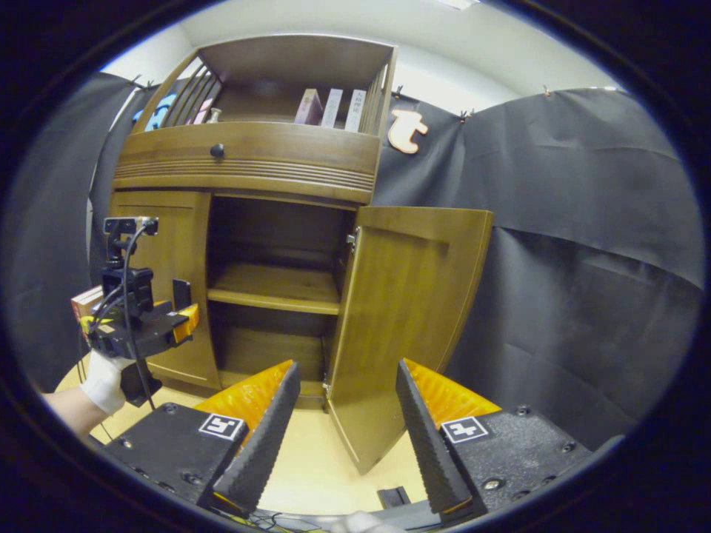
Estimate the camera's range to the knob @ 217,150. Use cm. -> ~31.0 cm
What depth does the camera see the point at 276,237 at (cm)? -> ~74.3 cm
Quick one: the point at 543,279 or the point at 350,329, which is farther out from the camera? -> the point at 543,279
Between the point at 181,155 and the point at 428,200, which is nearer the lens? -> the point at 181,155
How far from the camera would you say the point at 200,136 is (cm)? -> ~30.6 cm
